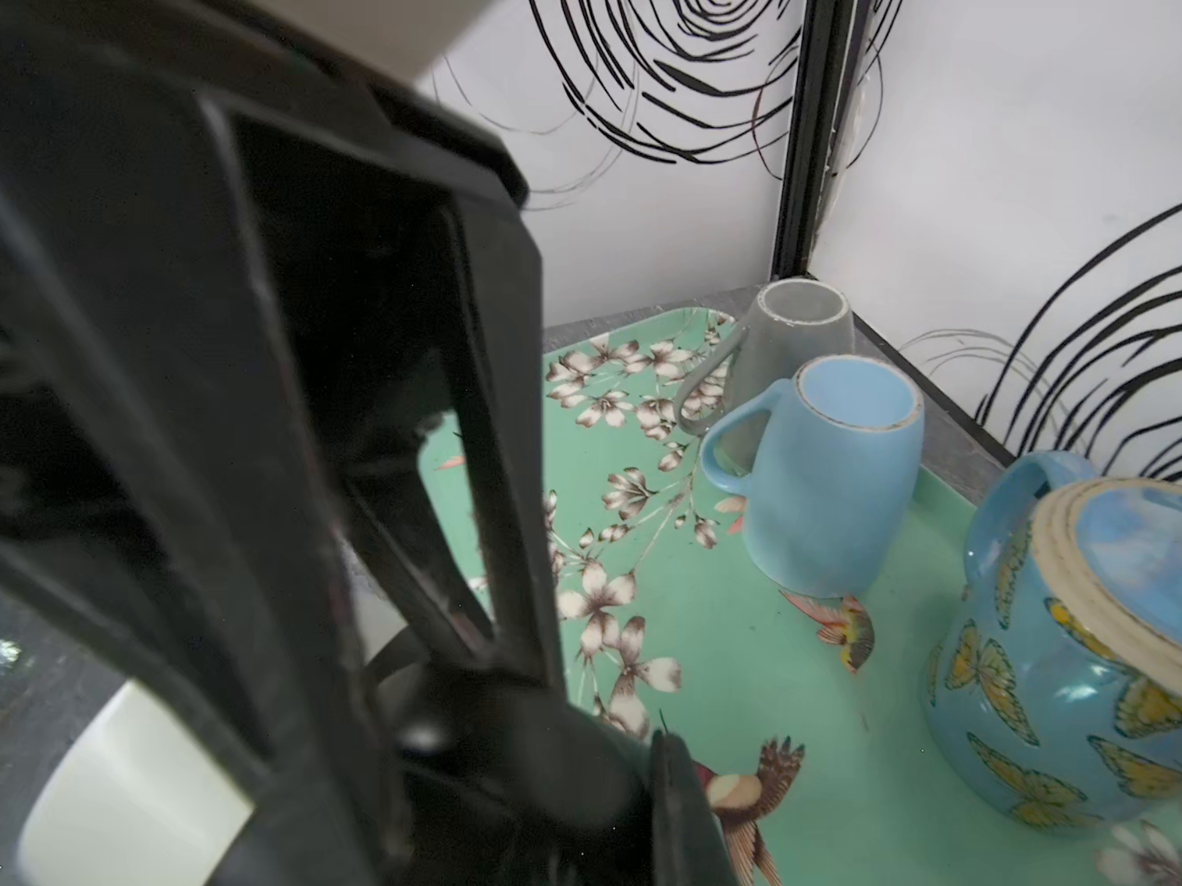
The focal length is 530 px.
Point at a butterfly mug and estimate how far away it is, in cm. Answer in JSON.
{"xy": [1094, 649], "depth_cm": 15.8}
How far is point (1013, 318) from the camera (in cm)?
38.2
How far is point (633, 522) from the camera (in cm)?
33.8
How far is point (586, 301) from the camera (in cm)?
58.8
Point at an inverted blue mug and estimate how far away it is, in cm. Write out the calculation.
Pixel: (827, 494)
Edge pixels: (778, 380), (885, 559)
Span in pixels = √((885 - 778)² + (559 - 380)²) = 209 px
Physical span ≈ 10.6 cm
Distance = focal length × physical span / span in pixels = 530 × 10.6 / 209 = 26.9 cm
